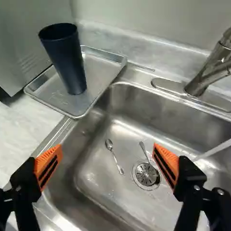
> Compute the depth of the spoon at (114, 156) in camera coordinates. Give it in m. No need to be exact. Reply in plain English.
About 0.48m.
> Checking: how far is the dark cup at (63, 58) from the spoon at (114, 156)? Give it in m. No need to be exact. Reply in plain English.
Roughly 0.39m in a straight line.
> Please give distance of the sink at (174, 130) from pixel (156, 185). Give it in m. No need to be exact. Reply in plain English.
Roughly 0.22m in a straight line.
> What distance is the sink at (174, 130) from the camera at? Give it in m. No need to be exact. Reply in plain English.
I'd say 0.46m.
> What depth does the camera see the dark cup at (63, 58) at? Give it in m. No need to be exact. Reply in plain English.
Somewhere near 0.26m.
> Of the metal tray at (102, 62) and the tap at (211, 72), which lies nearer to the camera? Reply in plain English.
Going with the tap.
